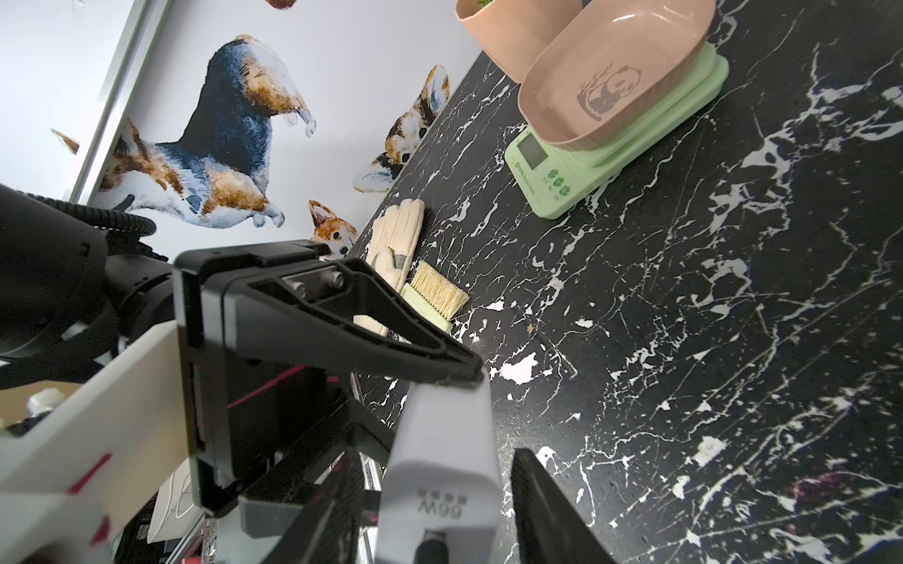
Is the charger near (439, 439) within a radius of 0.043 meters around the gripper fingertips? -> yes
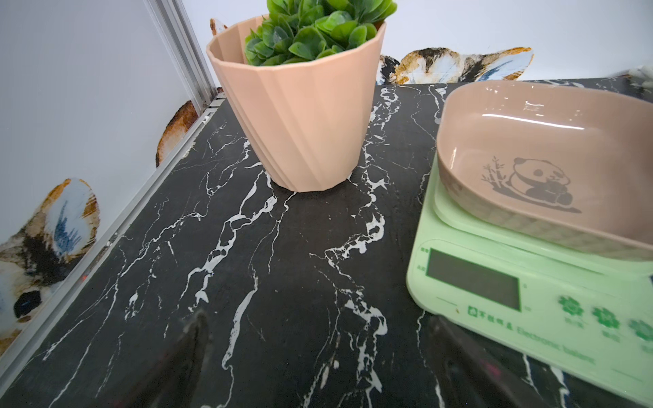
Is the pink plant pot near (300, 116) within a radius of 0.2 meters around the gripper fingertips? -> yes
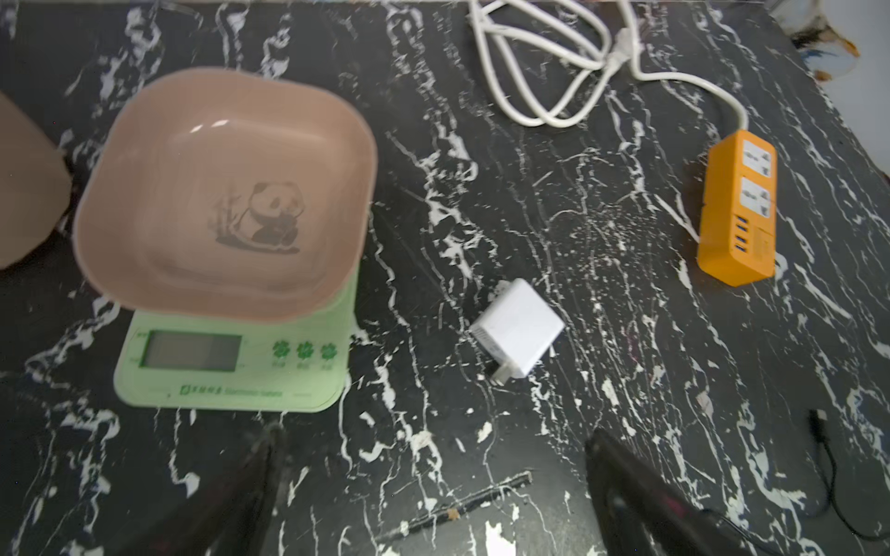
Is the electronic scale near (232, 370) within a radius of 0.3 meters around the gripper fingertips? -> yes
